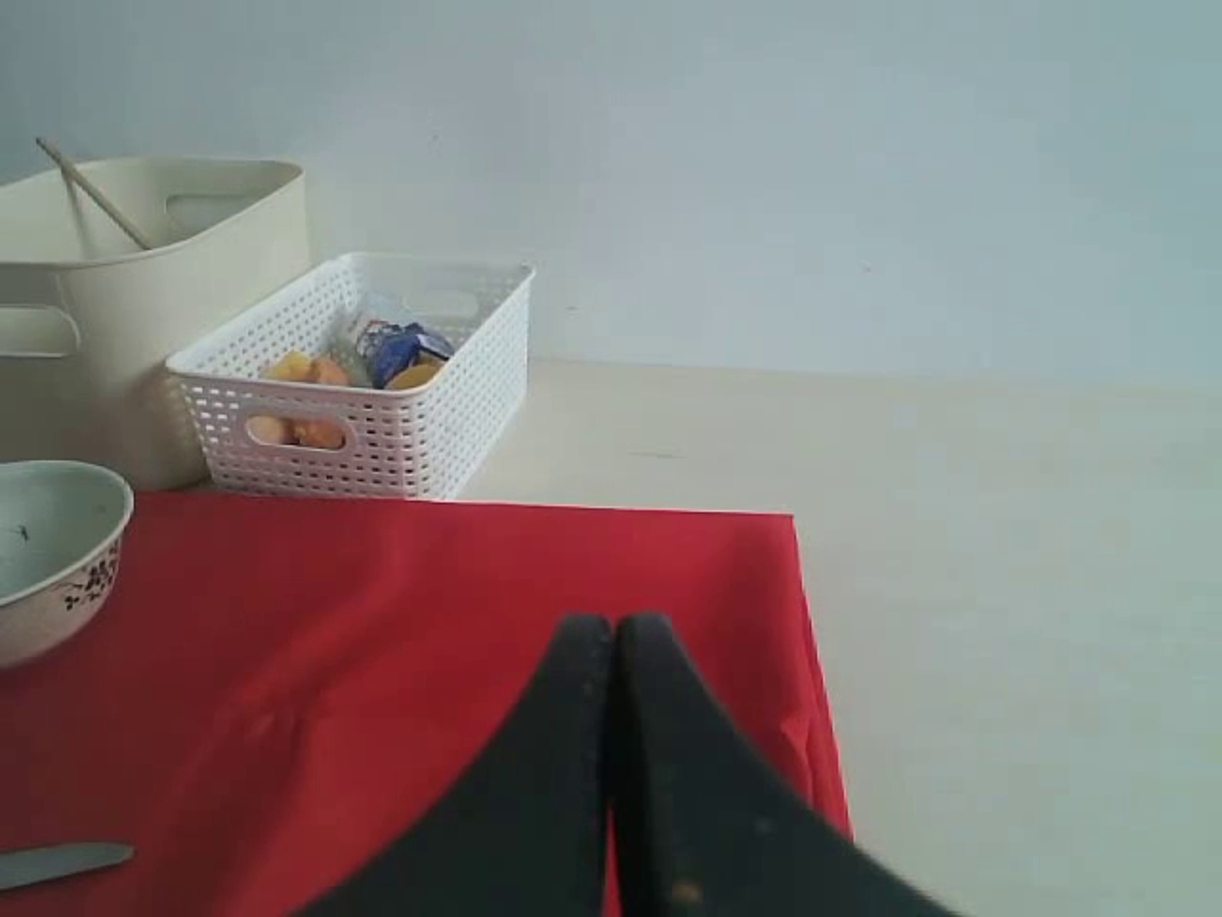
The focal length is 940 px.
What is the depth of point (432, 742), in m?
0.367
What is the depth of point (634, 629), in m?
0.110
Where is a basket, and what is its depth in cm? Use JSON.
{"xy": [417, 440], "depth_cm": 48.0}
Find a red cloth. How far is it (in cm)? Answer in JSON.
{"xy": [294, 667], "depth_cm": 40.1}
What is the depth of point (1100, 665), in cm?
41.6
